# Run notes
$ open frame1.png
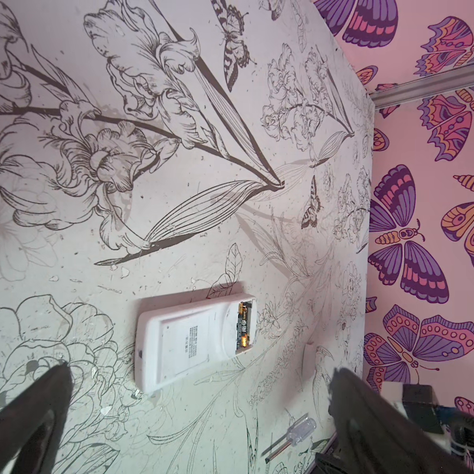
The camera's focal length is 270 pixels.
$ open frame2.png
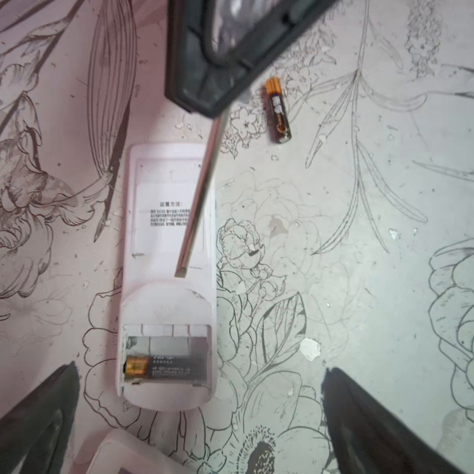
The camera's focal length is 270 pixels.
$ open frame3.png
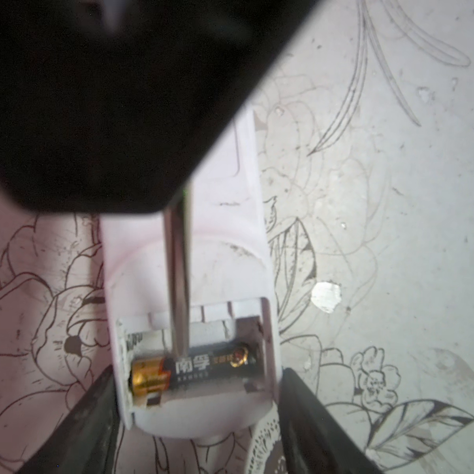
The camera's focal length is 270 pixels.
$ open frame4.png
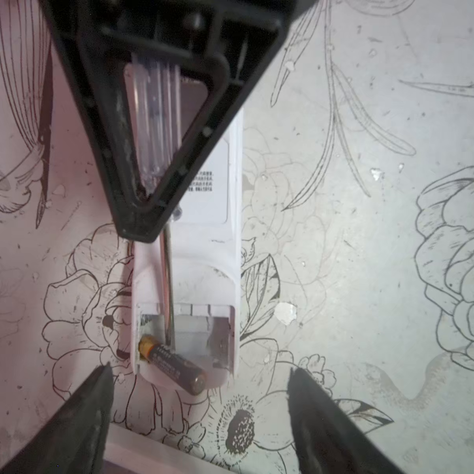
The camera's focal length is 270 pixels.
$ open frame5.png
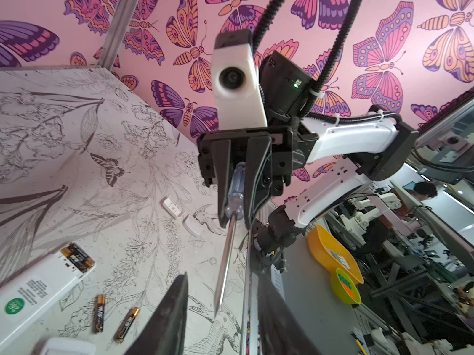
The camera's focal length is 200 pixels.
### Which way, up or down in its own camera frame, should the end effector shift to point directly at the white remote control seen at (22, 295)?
down

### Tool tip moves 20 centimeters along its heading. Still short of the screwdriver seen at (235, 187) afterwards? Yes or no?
no

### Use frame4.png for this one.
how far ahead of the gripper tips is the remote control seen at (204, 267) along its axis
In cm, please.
5 centimeters

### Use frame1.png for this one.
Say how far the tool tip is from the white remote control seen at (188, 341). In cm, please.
13 centimeters

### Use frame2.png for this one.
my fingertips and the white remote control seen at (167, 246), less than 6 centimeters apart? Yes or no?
no

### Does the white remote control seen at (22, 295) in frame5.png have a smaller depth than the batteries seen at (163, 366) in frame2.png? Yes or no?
no

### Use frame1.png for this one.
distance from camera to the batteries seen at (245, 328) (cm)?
29 centimeters

